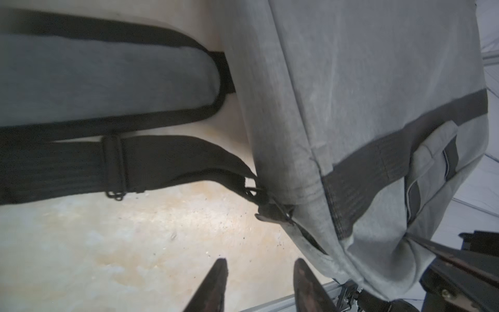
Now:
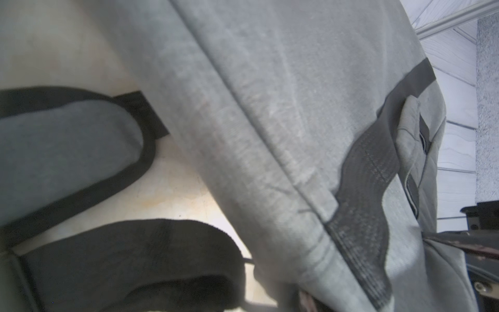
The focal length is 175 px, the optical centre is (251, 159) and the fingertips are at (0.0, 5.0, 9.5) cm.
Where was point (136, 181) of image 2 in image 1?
[207, 118]
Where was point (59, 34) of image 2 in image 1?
out of view
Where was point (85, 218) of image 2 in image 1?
[172, 129]
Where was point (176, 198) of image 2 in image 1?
[227, 137]
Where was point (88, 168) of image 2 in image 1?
[183, 97]
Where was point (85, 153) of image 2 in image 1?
[184, 85]
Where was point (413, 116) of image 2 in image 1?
[442, 138]
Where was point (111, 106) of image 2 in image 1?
[207, 57]
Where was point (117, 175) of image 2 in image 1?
[197, 109]
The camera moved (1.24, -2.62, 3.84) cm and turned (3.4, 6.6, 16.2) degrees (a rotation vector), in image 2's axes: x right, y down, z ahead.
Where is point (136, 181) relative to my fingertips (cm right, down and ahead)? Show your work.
Match in image 1: (207, 118)
Lens distortion: small
With the camera's turn undone = (207, 118) rotated by (-3.4, -6.6, -16.2) degrees = (177, 144)
Parallax in x = 177 − 136 = 41 px
Pixels from centre = 177 − 251 = -74 px
Depth = (focal length × move right − pixels from centre × move ahead) / parallax = (175 × 1.24 − (-74) × 3.84) / 41 = (217 − (-284.16)) / 41 = 501.16 / 41 = 12.2 cm
Right of the camera ≈ -8.1 cm
Down from the camera ≈ 1.4 cm
Offset = (right, down, depth) − fingertips = (-8.1, 1.4, 12.2) − (0.0, 5.0, 9.5) = (-8.1, -3.6, 2.7) cm
Would the fingertips close on that exact spot? no
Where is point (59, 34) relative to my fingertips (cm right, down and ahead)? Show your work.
Match in image 1: out of view, so can't triangulate
Depth by eye ≈ 10.0 cm
Right of the camera ≈ -11.0 cm
Down from the camera ≈ -6.7 cm
Offset = (right, down, depth) − fingertips = (-11.0, -6.7, 10.0) − (0.0, 5.0, 9.5) = (-11.0, -11.7, 0.5) cm
Would the fingertips close on that exact spot? no
